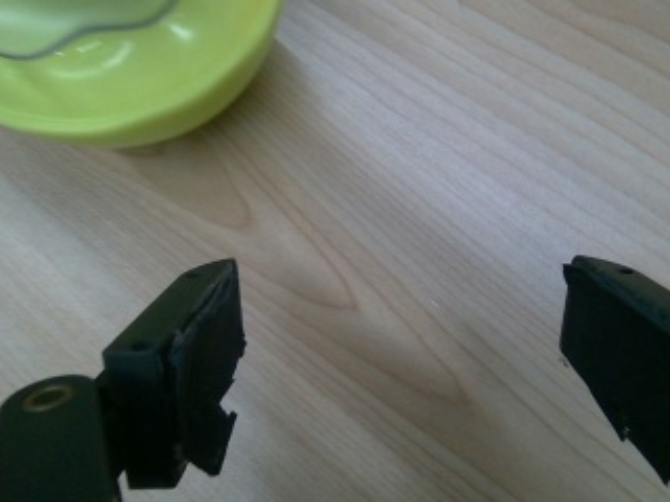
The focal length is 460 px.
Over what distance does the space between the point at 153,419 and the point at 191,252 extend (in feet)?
0.252

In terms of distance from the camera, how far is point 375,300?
5.11 inches

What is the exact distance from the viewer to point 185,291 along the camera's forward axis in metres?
0.083

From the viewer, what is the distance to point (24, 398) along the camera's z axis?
6.4cm

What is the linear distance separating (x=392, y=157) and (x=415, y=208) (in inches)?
0.68

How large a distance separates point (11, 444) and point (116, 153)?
10.9 centimetres

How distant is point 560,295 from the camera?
0.412 ft

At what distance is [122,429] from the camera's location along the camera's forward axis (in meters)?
0.066

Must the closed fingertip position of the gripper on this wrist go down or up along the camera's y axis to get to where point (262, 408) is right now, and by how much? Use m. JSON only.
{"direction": "down", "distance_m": 0.037}

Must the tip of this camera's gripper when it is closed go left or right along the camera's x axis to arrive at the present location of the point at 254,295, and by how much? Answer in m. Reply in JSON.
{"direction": "left", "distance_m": 0.039}

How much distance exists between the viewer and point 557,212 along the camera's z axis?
13.0cm

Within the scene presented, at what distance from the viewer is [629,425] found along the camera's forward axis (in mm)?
73

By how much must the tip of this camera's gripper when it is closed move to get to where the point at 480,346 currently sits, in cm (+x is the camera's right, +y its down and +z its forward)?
(2.5, 2.0, 1.3)

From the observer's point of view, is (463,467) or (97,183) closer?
(463,467)

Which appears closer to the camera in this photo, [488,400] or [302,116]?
[488,400]

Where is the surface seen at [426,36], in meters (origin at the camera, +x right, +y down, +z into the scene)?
(0.030, -0.069, 0.145)

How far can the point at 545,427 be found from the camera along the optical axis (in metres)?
0.119

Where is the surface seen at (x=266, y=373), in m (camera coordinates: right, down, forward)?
(-0.019, 0.034, 0.128)

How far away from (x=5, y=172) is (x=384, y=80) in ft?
0.398

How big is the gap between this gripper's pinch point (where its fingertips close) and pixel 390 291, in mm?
19

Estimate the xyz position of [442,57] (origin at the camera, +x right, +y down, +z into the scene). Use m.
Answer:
(0.035, -0.062, 0.143)

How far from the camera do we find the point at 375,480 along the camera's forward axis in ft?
0.395

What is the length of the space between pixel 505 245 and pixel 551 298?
0.020 meters

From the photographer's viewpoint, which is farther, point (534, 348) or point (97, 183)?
point (97, 183)
